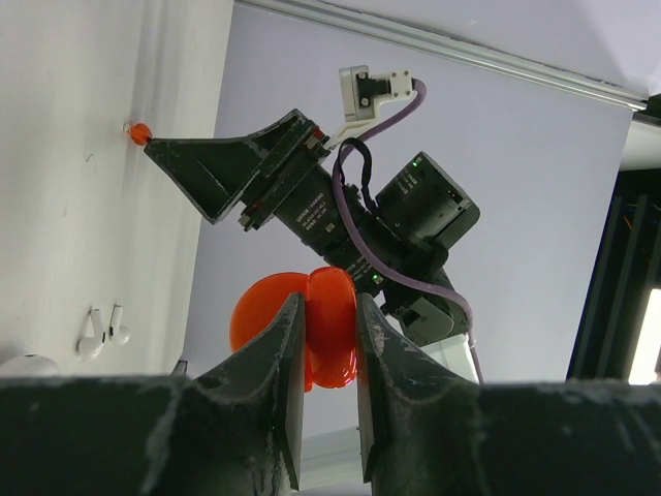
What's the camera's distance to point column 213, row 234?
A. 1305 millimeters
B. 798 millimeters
B.
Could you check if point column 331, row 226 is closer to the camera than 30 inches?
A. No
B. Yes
B.
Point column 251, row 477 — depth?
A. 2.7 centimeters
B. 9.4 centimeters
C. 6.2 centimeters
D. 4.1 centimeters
C.
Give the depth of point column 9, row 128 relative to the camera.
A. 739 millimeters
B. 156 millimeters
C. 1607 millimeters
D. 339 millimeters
B.
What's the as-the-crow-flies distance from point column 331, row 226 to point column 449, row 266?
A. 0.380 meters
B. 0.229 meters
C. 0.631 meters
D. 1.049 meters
C.
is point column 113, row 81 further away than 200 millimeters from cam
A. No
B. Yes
B.
